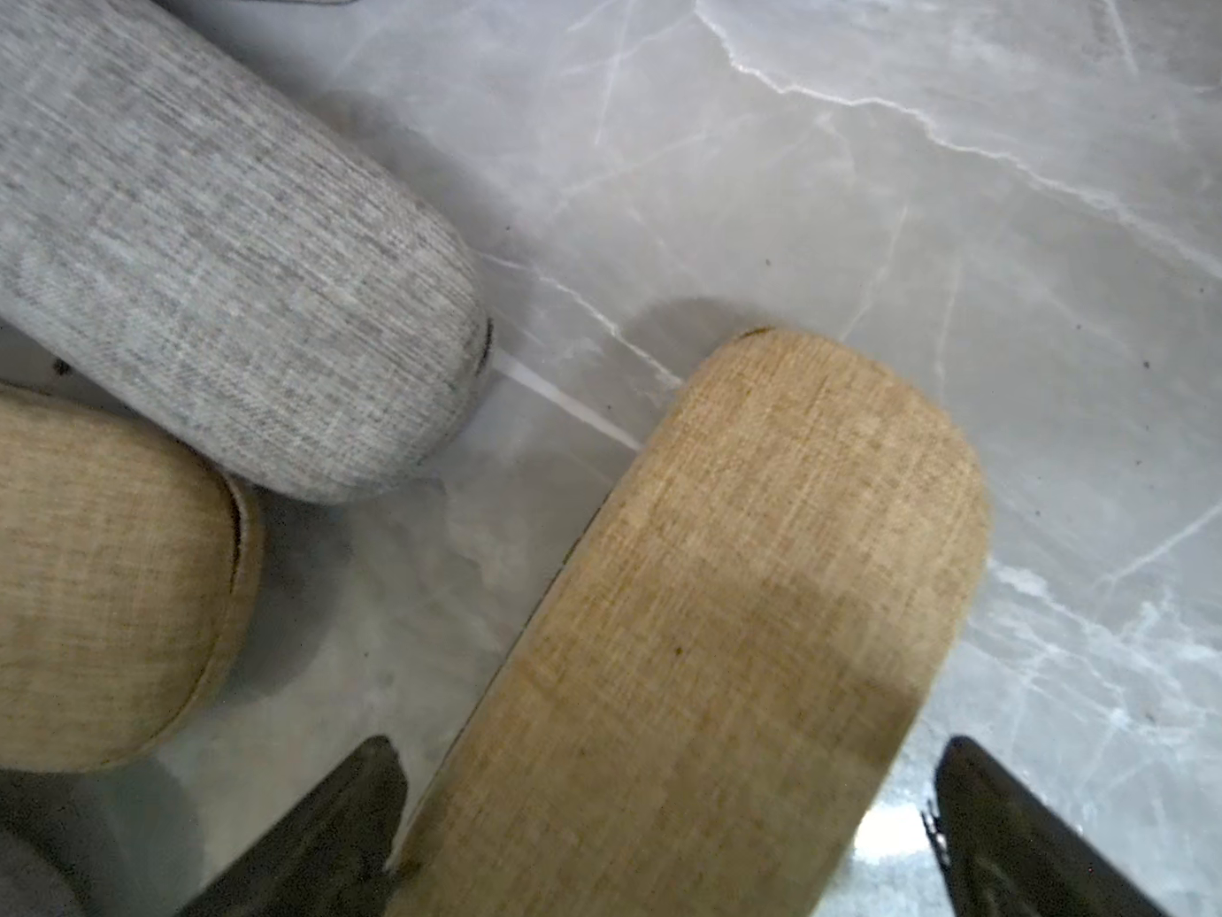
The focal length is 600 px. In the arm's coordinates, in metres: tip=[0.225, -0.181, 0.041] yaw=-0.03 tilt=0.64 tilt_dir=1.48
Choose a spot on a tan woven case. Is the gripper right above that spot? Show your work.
Tan woven case: at (693, 650)
Spot straight below the gripper: (665, 774)
Offset right in the picture: about 0.003 m
Offset up in the picture: about 0.019 m
Picture right, in the arm's axes = (cos(yaw), sin(yaw)) = (cos(-0.03), sin(-0.03)) = (1.000, -0.030)
Picture up, in the arm's axes = (-sin(yaw), cos(yaw)) = (0.030, 1.000)
Move = offset right * picture right + offset up * picture up = 0.003 * (1.000, -0.030) + 0.019 * (0.030, 1.000) = (0.004, 0.019) m
Goal = tip + move = (0.225, -0.181) + (0.004, 0.019) = (0.229, -0.162) m
Distance to move = sqrt(0.004^2 + 0.019^2) = 0.019 m
Lined up (within 0.02 m)? 0.019 < 0.02, so yes
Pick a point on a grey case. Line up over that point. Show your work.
Grey case: at (140, 234)
Spot straight below the gripper: (665, 774)
Offset right in the picture: about -0.089 m
Offset up in the picture: about 0.082 m
Picture right, in the arm's axes = (cos(yaw), sin(yaw)) = (cos(-0.03), sin(-0.03)) = (1.000, -0.030)
Picture up, in the arm's axes = (-sin(yaw), cos(yaw)) = (0.030, 1.000)
Move = offset right * picture right + offset up * picture up = -0.089 * (1.000, -0.030) + 0.082 * (0.030, 1.000) = (-0.087, 0.085) m
Goal = tip + move = (0.225, -0.181) + (-0.087, 0.085) = (0.138, -0.096) m
Distance to move = sqrt((-0.087)^2 + 0.085^2) = 0.122 m
Lined up before moving (within 0.02 m)? 0.122 >= 0.02, so no
